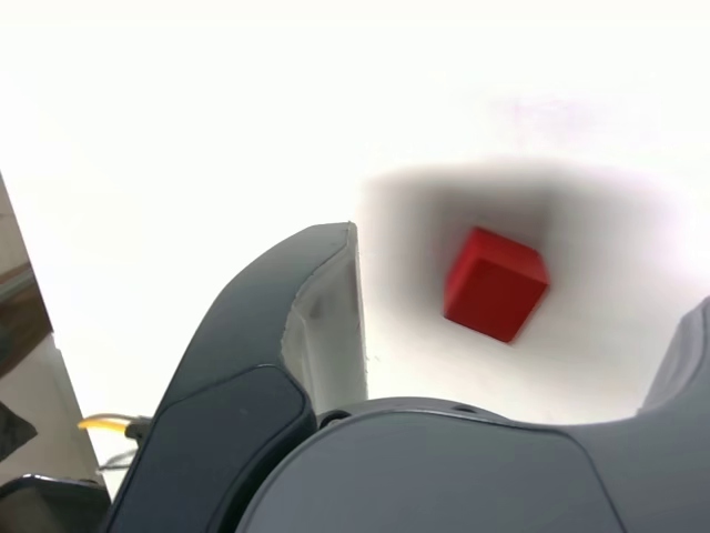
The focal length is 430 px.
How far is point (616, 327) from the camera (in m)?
0.252
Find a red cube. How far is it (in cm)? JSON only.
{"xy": [499, 282], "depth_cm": 21.4}
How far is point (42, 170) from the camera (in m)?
0.289
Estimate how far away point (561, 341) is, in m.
0.264
